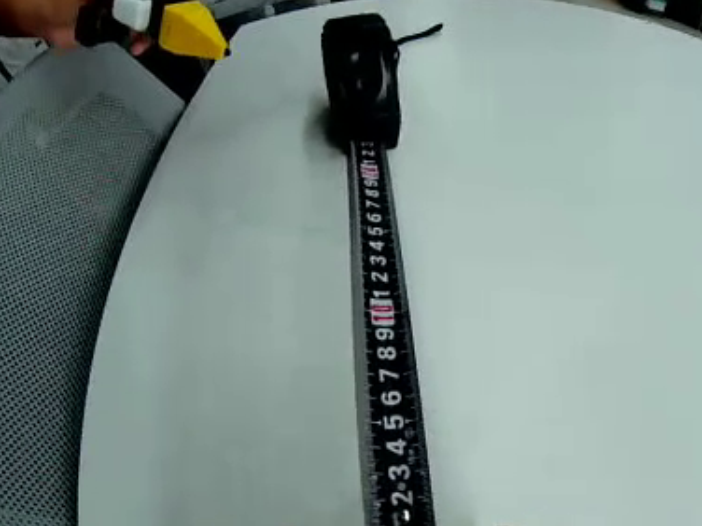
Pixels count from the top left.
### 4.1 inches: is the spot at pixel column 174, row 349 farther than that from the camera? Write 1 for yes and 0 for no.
1

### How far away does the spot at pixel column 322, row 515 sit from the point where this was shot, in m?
~0.134 metres

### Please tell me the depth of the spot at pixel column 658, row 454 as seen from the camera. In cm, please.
~11.9 centimetres

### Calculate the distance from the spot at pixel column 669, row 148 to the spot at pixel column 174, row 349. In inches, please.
~15.1 inches

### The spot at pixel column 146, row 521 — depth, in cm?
~14.1 centimetres

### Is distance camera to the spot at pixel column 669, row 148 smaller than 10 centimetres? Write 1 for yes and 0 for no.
0

